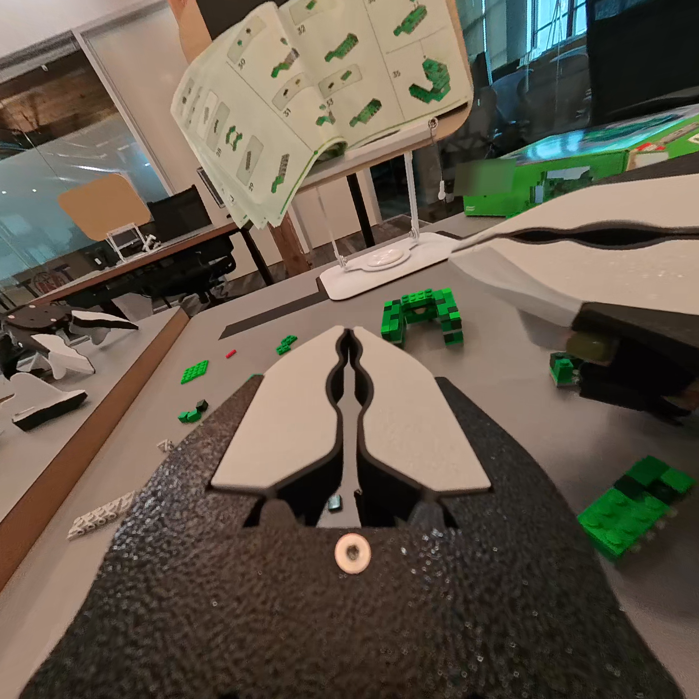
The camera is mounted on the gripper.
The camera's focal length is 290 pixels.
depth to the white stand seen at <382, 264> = 19 inches
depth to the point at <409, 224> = 131 inches
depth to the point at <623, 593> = 4 inches
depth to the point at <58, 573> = 8 inches
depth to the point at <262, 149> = 14 inches
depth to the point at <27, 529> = 9 inches
